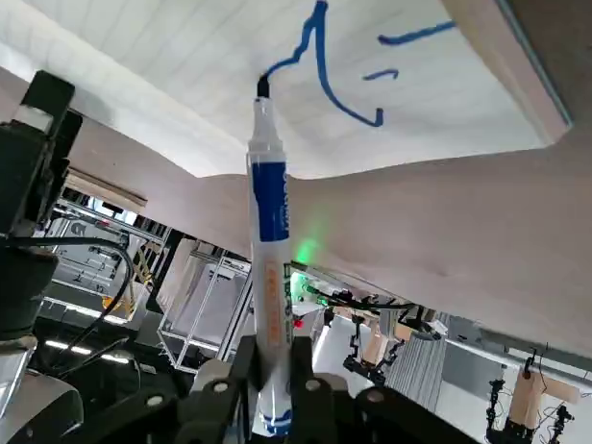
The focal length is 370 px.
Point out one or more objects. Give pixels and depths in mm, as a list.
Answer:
- blue scribble [321, 66]: 113 mm

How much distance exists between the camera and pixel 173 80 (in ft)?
0.52

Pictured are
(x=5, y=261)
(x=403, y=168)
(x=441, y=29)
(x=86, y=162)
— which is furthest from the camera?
(x=86, y=162)

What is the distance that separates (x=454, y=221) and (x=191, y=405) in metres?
0.19

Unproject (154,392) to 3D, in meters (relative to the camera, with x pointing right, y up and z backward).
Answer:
(-0.040, -0.049, -0.106)

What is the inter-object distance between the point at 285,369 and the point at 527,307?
340 millimetres

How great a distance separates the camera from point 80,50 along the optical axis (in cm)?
16.6

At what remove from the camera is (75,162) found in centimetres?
61.6

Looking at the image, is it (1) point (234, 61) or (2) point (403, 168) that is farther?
(2) point (403, 168)

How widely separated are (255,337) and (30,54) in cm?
19.5

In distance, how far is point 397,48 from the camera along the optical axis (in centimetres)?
9.5

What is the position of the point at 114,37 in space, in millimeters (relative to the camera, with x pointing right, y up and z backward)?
(-69, 71, -141)

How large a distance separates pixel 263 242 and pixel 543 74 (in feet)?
0.31

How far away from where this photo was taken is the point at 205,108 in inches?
6.91

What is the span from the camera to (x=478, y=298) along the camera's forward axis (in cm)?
43.2

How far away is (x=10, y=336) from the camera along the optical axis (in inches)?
9.69

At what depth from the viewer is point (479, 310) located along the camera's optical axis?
50.9 cm

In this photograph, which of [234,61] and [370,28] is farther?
[234,61]
